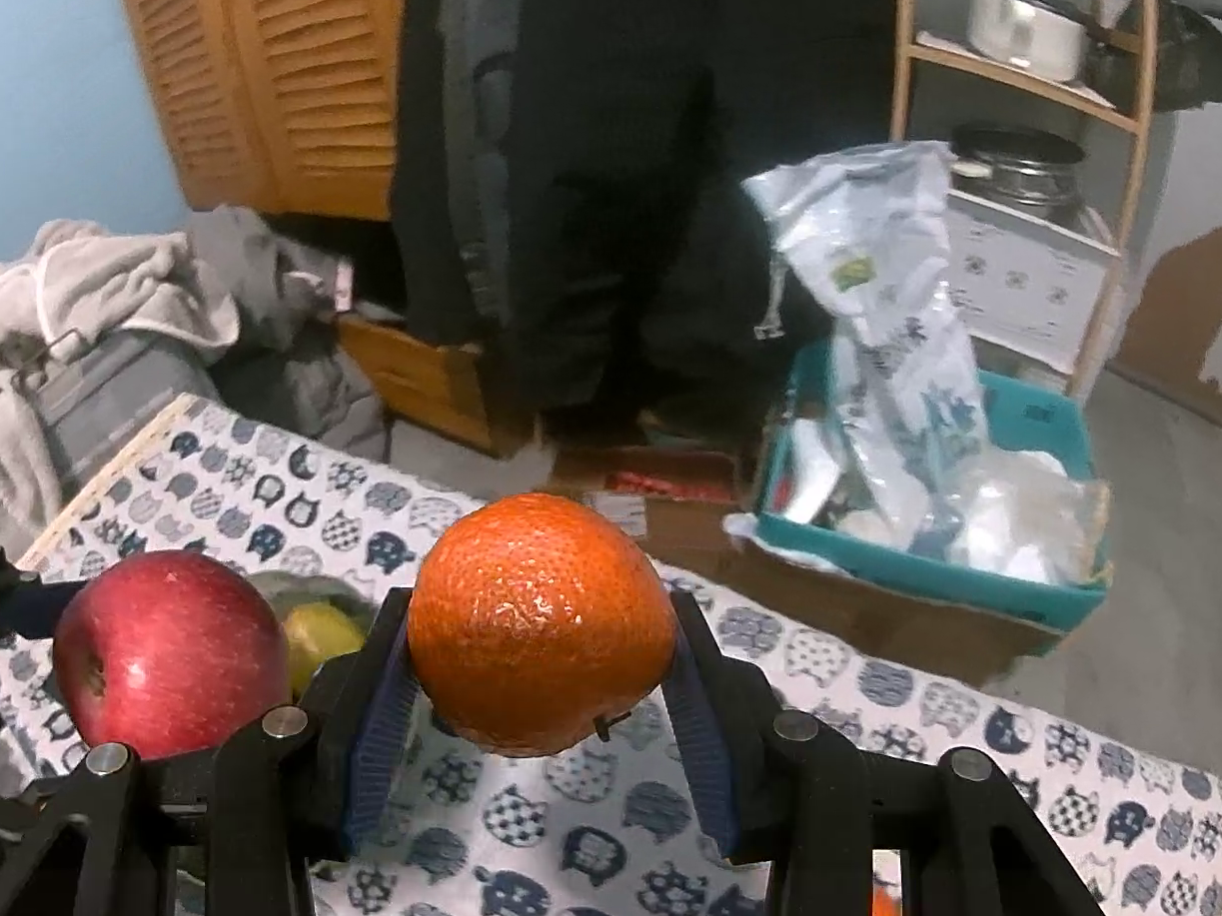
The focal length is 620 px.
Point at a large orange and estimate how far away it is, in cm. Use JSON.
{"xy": [540, 616], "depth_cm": 8.8}
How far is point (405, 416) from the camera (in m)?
1.102
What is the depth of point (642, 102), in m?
0.446
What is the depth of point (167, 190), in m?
1.041
